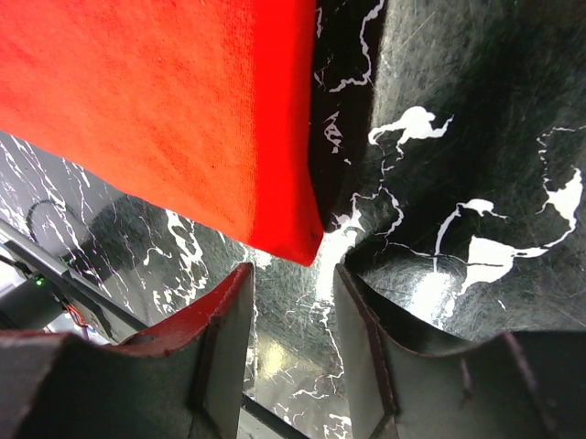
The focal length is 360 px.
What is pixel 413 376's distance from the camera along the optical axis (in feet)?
0.168

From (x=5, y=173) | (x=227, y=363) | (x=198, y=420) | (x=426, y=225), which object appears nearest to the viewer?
(x=198, y=420)

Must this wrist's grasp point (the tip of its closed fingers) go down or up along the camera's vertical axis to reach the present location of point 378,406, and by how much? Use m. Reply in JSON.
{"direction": "down", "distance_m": 0.018}

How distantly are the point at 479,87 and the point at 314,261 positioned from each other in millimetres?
95

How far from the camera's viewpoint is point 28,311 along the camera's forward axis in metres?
0.438

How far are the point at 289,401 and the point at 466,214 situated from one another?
0.224m

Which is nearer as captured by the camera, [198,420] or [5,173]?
[198,420]

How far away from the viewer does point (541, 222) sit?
3.74 inches

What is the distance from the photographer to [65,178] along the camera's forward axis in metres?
0.259

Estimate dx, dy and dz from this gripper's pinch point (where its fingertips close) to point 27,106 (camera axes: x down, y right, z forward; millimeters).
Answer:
(-77, -129, 24)

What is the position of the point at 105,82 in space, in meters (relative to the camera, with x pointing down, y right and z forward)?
(-0.051, -0.070, 0.129)

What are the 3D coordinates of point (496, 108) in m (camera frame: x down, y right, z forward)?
(-0.028, 0.048, 0.085)

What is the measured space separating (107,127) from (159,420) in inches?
4.97

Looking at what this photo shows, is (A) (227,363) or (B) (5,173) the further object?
(B) (5,173)

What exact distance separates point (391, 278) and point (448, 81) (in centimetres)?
7.5

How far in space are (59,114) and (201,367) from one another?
0.486 feet

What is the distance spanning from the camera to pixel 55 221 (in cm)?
33.5

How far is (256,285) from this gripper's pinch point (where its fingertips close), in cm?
5.5

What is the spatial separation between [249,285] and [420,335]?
7.3cm

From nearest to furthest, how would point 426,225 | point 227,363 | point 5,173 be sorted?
point 227,363
point 426,225
point 5,173

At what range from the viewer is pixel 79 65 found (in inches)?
5.21

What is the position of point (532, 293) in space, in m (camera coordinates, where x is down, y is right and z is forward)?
(0.021, 0.072, 0.108)

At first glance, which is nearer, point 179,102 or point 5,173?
point 179,102

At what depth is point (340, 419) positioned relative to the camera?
242mm

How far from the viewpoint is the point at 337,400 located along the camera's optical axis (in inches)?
8.92

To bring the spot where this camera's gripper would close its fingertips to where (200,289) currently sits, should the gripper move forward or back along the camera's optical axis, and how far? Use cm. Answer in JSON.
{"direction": "forward", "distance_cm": 9.2}

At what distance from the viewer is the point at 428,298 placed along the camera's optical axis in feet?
0.438
